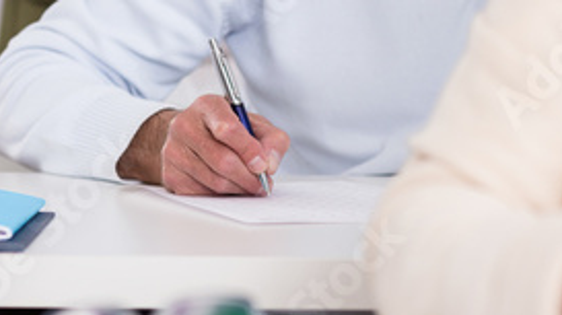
<question>Please determine whether the spot at pixel column 528, row 27 is closer to the camera than the white paper sheet at pixel column 295, row 202. Yes or no?</question>
<answer>Yes.</answer>
<question>From where the camera stands, is the spot at pixel column 486, row 149 or the blue pen at pixel column 233, row 97 closer?</question>
<answer>spot at pixel column 486, row 149</answer>
<question>Could you work out the distance between the blue pen at pixel column 233, row 97 and the white paper sheet at pixel column 295, row 202 (inches)?</question>
<answer>5.7</answer>
<question>Distance of the spot at pixel column 173, row 285 from camera < 89 in? Yes or no?</question>
<answer>Yes.</answer>
<question>Range to the spot at pixel column 540, row 262 (inches)?</question>
<answer>36.3</answer>
<question>Let me check the distance from the spot at pixel column 540, row 262 to the spot at pixel column 486, row 149. Answer in inches.</question>
<answer>6.0</answer>
